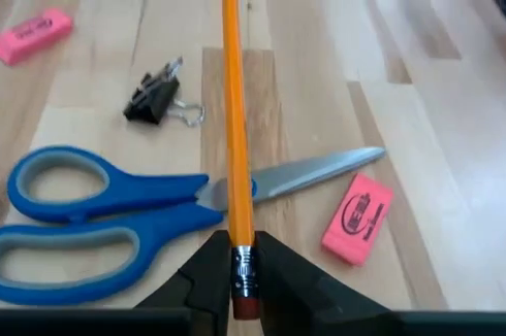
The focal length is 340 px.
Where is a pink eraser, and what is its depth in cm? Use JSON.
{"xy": [349, 236], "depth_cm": 14.7}
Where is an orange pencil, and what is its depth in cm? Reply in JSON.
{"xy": [239, 180], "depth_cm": 10.9}
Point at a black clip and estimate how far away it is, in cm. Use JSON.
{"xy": [152, 102], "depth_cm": 17.4}
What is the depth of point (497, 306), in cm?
14.1
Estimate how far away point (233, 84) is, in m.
0.13
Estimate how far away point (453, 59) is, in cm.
22.6
